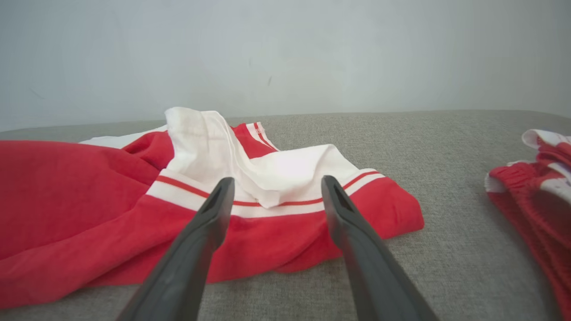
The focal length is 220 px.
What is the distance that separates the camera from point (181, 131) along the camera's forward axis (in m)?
0.140

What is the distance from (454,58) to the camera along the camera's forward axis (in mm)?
361

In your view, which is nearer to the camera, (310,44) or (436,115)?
(436,115)

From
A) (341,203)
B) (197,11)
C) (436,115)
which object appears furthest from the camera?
(197,11)

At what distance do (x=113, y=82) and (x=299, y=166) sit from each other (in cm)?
48.5

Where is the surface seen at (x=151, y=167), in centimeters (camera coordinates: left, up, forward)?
(8.8, -0.6, 14.5)

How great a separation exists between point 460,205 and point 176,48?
0.462 metres

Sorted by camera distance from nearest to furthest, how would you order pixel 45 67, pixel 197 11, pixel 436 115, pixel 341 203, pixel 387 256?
pixel 387 256 < pixel 341 203 < pixel 436 115 < pixel 197 11 < pixel 45 67

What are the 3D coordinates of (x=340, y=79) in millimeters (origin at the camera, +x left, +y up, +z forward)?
(-102, 145, 400)

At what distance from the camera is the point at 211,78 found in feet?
1.377

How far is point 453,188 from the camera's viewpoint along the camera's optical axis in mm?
163

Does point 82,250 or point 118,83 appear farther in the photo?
point 118,83

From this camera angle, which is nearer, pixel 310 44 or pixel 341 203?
pixel 341 203

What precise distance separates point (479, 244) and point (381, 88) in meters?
0.337

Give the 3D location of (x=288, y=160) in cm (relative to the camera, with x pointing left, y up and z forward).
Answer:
(-0.3, -0.2, 16.7)

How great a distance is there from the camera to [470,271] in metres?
0.115

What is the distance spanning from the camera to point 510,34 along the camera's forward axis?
0.330 m

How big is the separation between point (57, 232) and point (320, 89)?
396 millimetres

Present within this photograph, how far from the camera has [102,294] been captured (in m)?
0.113

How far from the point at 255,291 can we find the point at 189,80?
419mm

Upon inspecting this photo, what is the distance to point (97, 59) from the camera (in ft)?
1.354

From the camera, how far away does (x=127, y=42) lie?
15.38 inches

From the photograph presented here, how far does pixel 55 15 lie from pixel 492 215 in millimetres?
671
